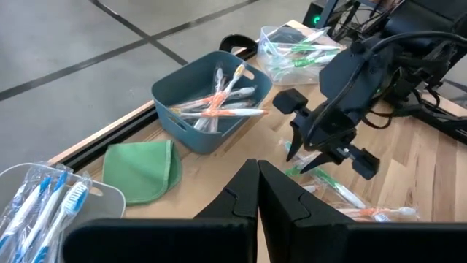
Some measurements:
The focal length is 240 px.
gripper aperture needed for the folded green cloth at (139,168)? 11.4 cm
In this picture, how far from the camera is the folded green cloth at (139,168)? 35.5 cm
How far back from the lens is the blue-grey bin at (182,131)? 37.5 cm
